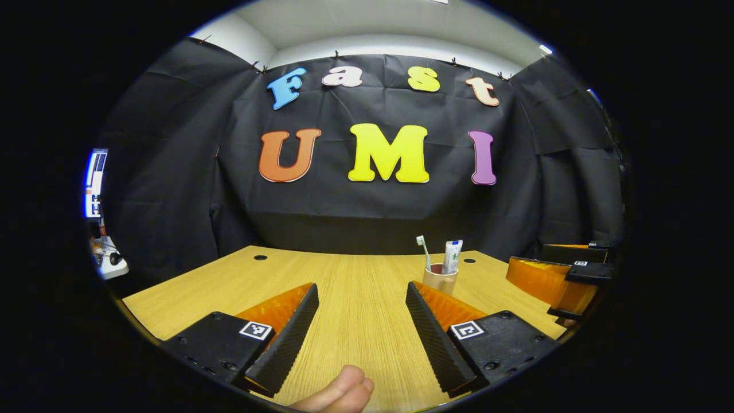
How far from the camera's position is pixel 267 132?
67.3 centimetres

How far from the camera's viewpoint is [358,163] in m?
0.684

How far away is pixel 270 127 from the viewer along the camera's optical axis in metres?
0.676

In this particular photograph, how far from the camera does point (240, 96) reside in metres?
0.624

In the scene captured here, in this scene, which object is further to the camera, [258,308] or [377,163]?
[377,163]

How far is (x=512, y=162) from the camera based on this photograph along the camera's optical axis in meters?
0.672

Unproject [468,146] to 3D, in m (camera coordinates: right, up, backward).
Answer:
(0.472, 0.338, -0.690)

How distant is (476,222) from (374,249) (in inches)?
18.93

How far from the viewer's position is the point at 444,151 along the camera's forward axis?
70.3 centimetres

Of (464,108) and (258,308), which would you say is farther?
(464,108)

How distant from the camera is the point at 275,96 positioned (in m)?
0.662

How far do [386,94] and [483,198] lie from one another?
71.3 cm

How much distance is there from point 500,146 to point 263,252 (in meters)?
1.226

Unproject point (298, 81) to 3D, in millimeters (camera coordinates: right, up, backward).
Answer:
(-341, 764, -671)

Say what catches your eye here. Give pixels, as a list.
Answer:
- desktop (356, 287)

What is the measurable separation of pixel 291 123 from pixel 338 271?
717mm

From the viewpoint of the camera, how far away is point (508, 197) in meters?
0.700
